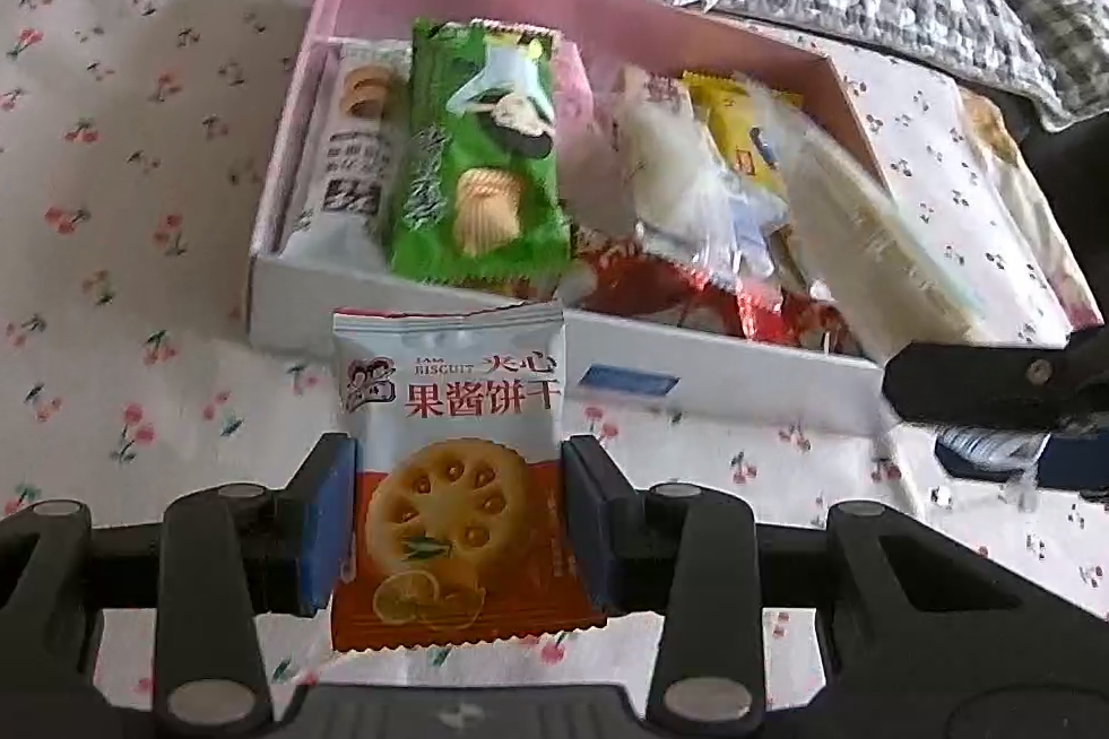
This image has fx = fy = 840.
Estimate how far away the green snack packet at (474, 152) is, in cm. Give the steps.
True span ≈ 4.7 cm
Endpoints: (409, 151), (554, 154)
Span in pixels = sqrt((554 - 409)^2 + (154 - 151)^2) = 145 px
Distance = focal length * true span / span in pixels = 840 * 4.7 / 145 = 27.2 cm
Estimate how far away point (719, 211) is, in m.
0.27
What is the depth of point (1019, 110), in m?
0.52
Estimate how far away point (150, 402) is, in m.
0.25
